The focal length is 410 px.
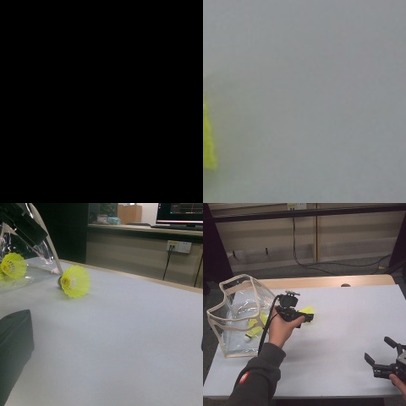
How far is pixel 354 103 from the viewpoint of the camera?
26.0 centimetres

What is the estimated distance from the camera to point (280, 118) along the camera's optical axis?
0.237 m

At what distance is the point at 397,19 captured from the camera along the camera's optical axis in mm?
309

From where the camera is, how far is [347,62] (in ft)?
0.899

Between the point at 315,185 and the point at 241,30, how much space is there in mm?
107

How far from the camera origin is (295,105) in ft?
0.802

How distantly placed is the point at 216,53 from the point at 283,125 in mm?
60

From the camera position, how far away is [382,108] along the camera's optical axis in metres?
0.266

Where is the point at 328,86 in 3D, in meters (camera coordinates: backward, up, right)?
(-0.260, 0.009, 0.013)

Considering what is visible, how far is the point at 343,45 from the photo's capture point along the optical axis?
0.919ft

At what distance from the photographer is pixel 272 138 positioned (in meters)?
0.228

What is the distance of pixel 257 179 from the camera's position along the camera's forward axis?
8.40 inches

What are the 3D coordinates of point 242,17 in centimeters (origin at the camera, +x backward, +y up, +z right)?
(-26.2, 5.4, -4.0)

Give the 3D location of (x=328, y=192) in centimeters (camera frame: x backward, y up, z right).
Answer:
(-22.5, -5.0, 1.2)
